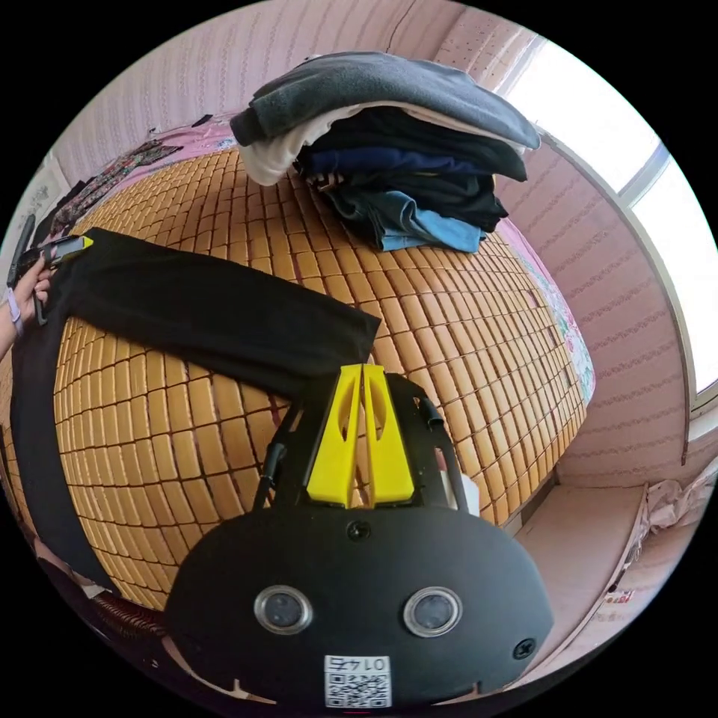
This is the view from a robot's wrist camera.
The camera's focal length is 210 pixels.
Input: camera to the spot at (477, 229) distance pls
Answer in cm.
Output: 25.3
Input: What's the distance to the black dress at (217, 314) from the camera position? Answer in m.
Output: 0.149
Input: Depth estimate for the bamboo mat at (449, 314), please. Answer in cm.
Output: 20.7
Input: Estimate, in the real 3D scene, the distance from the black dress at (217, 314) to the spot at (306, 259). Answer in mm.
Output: 100
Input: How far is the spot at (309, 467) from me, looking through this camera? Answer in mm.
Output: 64
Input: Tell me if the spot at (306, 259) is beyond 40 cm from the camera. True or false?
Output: False.
